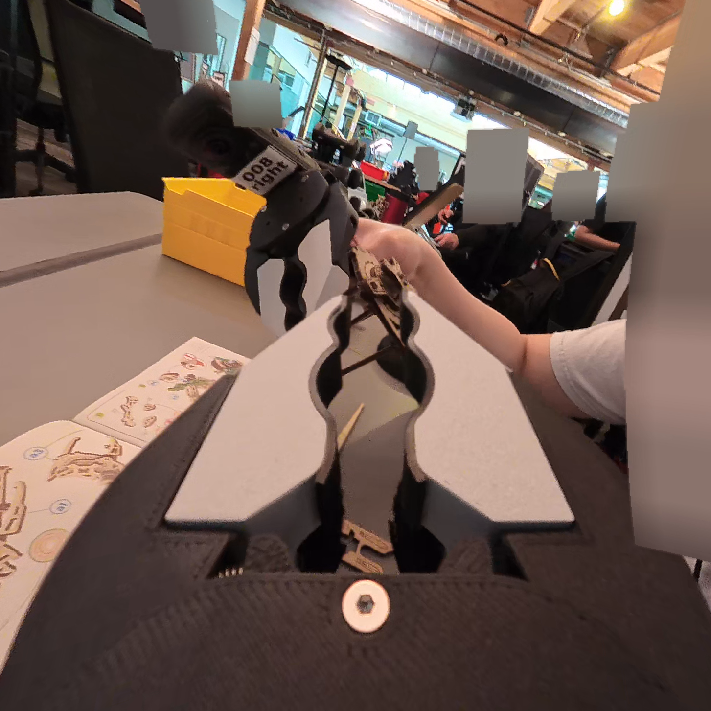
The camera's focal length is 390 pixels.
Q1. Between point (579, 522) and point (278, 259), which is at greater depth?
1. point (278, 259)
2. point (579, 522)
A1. 1

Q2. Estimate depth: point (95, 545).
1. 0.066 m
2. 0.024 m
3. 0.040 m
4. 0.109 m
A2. 1

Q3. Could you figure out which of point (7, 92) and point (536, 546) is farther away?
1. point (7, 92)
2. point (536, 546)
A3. 1

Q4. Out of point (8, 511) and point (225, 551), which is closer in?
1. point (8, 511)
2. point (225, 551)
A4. 2

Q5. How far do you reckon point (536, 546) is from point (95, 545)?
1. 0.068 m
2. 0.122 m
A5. 1

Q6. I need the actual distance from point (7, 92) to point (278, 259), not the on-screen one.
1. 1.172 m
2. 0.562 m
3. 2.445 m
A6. 3

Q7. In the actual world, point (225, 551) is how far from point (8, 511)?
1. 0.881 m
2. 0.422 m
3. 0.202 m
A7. 3

